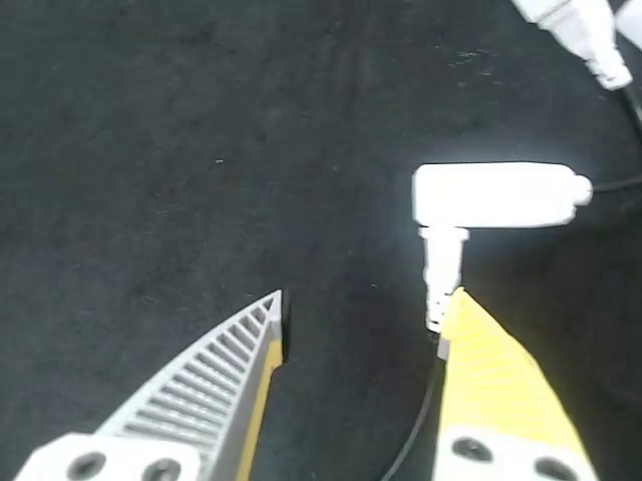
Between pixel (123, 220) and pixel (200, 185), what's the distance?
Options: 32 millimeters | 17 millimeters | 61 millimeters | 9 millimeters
32 millimeters
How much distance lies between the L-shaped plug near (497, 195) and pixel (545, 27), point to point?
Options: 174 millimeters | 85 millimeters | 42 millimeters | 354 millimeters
85 millimeters
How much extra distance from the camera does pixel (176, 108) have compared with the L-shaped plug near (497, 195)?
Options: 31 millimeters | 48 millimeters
31 millimeters
